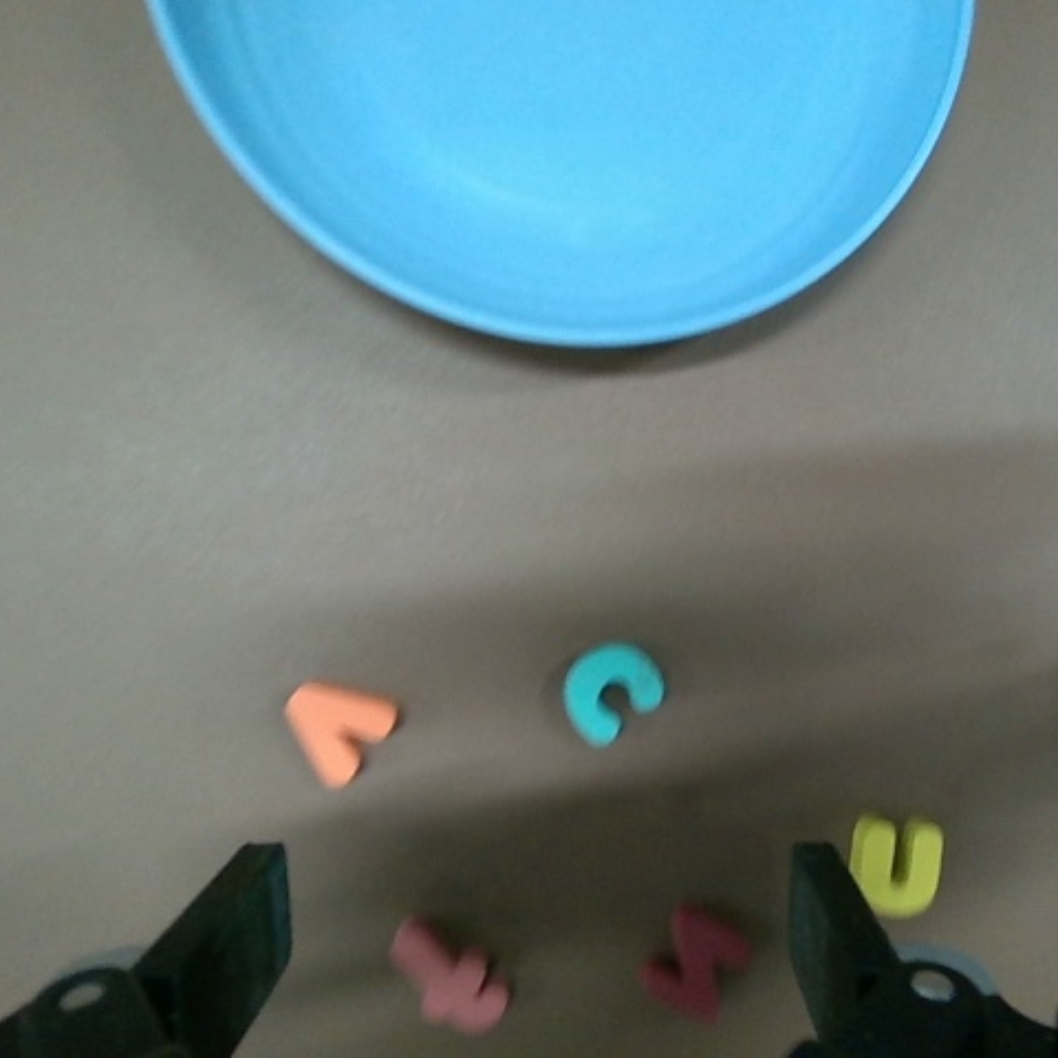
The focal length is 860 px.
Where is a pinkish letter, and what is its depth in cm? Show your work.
Pixel: (452, 970)
Endpoints: (392, 955), (504, 1011)
Span in pixels = √((504 − 392)² + (1011 − 955)²) = 125 px
Actual span ≈ 3.2 cm
Distance from the camera = focal length × actual span / span in pixels = 860 × 3.2 / 125 = 22.0 cm
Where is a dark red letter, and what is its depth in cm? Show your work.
Pixel: (697, 962)
Endpoints: (673, 1003), (722, 919)
Span in pixels = √((722 − 673)² + (1003 − 919)²) = 97 px
Actual span ≈ 2.5 cm
Distance from the camera = focal length × actual span / span in pixels = 860 × 2.5 / 97 = 22.2 cm
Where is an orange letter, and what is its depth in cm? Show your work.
Pixel: (338, 730)
Endpoints: (294, 690), (363, 746)
Span in pixels = √((363 − 294)² + (746 − 690)²) = 89 px
Actual span ≈ 2.3 cm
Distance from the camera = focal length × actual span / span in pixels = 860 × 2.3 / 89 = 22.2 cm
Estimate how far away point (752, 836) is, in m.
0.233
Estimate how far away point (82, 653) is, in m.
0.207
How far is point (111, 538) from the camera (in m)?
0.208
